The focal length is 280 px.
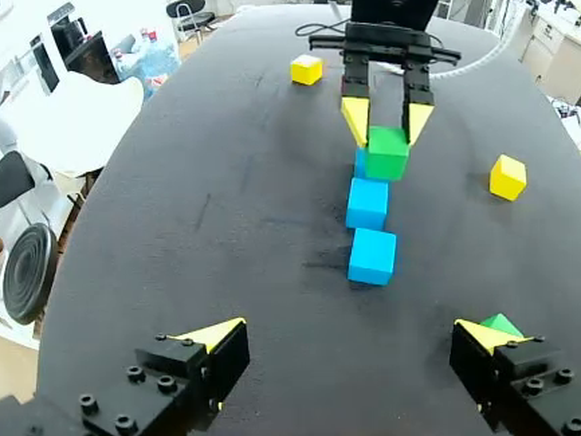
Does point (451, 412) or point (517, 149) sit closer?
point (451, 412)

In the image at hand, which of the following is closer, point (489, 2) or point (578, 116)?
point (578, 116)

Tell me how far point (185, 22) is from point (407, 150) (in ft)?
7.513

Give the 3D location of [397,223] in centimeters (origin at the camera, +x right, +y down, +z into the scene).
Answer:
(9.1, 0.5, 22.9)

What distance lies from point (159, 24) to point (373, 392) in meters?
2.292

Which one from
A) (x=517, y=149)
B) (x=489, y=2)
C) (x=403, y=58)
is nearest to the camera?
(x=403, y=58)

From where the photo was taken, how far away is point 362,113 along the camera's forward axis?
0.198 metres

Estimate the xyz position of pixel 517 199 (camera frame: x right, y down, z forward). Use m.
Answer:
(0.235, -0.021, 0.226)

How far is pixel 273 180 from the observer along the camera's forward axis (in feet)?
0.881

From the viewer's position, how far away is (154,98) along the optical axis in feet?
1.267

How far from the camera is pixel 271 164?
27.9 centimetres

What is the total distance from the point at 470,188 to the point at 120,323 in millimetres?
358

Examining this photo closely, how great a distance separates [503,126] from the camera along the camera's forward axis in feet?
0.939

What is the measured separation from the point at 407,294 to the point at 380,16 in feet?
0.764

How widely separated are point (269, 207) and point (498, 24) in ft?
8.752

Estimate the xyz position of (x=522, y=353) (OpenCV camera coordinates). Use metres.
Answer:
(0.061, 0.038, 0.051)

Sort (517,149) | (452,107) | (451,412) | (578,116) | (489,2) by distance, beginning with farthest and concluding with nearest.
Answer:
1. (489,2)
2. (578,116)
3. (452,107)
4. (517,149)
5. (451,412)

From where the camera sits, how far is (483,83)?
0.343m

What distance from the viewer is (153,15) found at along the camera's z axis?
1.520m

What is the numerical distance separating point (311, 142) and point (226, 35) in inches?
15.75

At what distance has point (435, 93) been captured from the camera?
0.329 meters

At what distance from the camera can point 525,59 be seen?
1286mm

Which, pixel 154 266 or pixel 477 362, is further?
pixel 154 266
